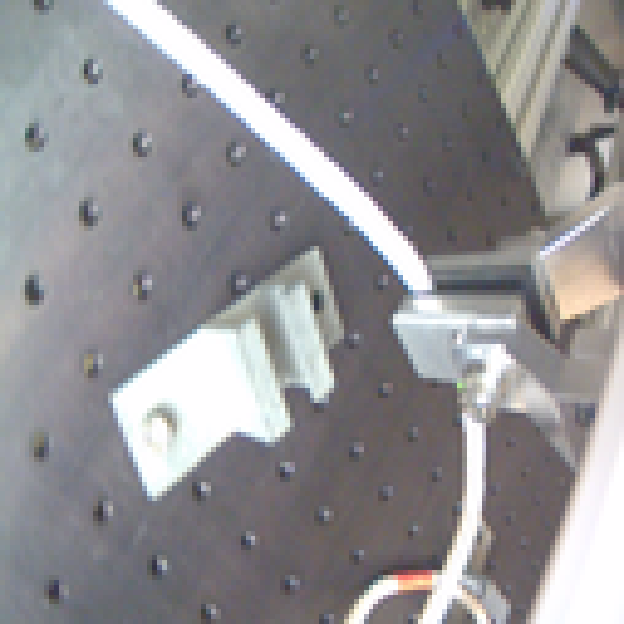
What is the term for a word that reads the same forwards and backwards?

A palindrome.

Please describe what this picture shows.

The picture shows a pale metal bracket on a dark surface with a grid of holes, beside a metallic device with white cables attached.

What depth does the camera see the fixture located at (233, 380) at, in cm? Leave out the unit.

16.2

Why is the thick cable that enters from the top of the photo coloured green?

The thick cable entering from the top is white, not green.

how far behind the spot at (297, 425), depth-wise, is the spot at (542, 159), in cm? Leave out the unit.

38.9

What's the depth to the spot at (253, 454), in cm? Leave out the unit.

18.3

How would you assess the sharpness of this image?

The image is rather blurry, with soft edges and little fine detail.

What's the depth of the spot at (493, 547) in this frame, in cm? Leave out the unit.

27.8

